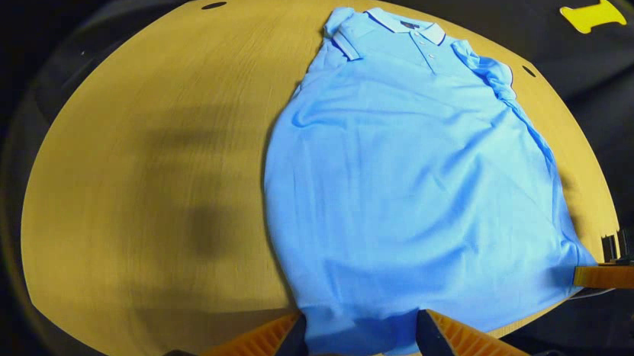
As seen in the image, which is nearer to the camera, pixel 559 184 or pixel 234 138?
pixel 234 138

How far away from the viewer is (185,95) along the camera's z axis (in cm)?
20.2

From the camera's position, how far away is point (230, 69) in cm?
22.7

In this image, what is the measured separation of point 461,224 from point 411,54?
0.919 feet

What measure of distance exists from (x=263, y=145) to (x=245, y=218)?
63mm

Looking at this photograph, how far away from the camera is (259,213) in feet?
0.513

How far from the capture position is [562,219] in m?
0.189

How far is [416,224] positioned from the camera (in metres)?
0.161

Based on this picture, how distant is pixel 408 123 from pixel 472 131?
0.086 metres

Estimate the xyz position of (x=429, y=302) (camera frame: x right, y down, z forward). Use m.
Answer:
(0.071, 0.093, 0.132)

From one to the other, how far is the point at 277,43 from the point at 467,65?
30.3 centimetres

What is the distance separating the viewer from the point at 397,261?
0.146 m

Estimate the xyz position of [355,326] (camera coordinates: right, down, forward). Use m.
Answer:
(0.018, 0.098, 0.119)

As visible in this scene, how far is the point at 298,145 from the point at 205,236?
0.319 ft

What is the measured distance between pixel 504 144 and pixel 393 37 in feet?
0.823

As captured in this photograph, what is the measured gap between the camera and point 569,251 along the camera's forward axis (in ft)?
0.517

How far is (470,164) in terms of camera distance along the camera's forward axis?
19.9 cm

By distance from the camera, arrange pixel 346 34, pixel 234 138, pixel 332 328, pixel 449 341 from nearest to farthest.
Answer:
pixel 449 341 < pixel 332 328 < pixel 234 138 < pixel 346 34

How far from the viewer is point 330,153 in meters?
0.182

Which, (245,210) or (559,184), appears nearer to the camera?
(245,210)

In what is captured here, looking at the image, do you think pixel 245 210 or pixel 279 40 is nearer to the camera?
pixel 245 210

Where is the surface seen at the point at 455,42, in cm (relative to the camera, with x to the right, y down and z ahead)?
(24.7, -32.6, 36.4)

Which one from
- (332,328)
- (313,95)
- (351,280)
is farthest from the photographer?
(313,95)
